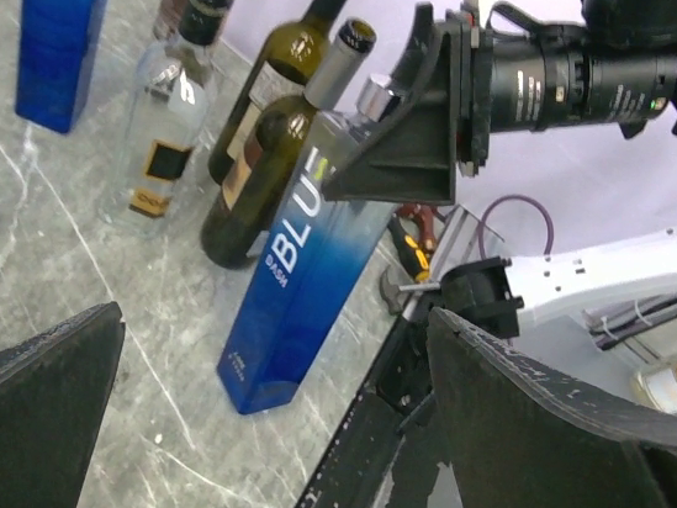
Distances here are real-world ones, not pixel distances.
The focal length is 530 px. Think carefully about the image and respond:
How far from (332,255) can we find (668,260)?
1.094 feet

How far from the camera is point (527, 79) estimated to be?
0.316m

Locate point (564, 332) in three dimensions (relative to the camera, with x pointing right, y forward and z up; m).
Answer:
(0.336, 0.824, -0.117)

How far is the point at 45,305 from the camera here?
0.456m

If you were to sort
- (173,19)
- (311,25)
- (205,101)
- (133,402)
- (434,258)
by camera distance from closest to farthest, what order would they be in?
(205,101), (133,402), (311,25), (173,19), (434,258)

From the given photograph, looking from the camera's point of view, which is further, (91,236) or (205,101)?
(91,236)

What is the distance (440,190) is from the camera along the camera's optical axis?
12.79 inches

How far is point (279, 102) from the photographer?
1.481ft

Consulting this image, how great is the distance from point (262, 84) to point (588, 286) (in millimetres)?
371

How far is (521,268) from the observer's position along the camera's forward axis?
547mm

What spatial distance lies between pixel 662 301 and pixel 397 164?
2.022ft

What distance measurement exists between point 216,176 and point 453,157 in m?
0.393

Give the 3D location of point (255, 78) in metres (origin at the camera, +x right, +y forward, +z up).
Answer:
(-0.084, 0.531, 0.177)

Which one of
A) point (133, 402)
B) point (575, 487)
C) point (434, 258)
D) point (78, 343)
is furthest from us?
point (434, 258)

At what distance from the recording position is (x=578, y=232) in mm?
805

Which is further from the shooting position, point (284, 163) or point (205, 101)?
point (284, 163)

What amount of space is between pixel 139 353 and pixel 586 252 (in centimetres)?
43.7

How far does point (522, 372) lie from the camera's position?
0.327 feet

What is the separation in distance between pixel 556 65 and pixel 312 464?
0.392 m

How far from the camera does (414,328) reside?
2.132 ft

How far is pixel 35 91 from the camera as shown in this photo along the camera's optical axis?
0.518 metres

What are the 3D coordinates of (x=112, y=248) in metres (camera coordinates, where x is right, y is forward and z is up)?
(-0.228, 0.520, 0.006)

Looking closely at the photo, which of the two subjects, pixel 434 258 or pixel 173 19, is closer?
pixel 173 19
